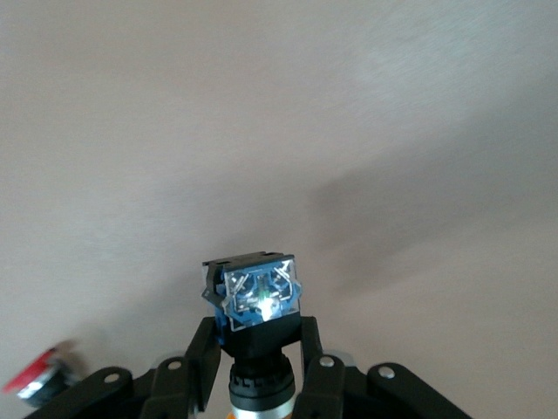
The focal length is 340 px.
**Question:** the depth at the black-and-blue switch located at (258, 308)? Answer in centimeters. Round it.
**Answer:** I'd estimate 14 centimeters.

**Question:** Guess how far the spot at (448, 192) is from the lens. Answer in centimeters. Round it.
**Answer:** Estimated at 22 centimeters.

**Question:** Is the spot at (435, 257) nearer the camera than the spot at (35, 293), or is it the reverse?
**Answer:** The closer one is the spot at (435, 257).

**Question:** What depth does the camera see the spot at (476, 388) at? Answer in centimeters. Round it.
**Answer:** The depth is 25 centimeters.

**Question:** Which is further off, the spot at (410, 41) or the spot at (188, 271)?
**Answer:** The spot at (188, 271), it's more distant.

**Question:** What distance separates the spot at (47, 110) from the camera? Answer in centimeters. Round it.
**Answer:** I'd estimate 24 centimeters.

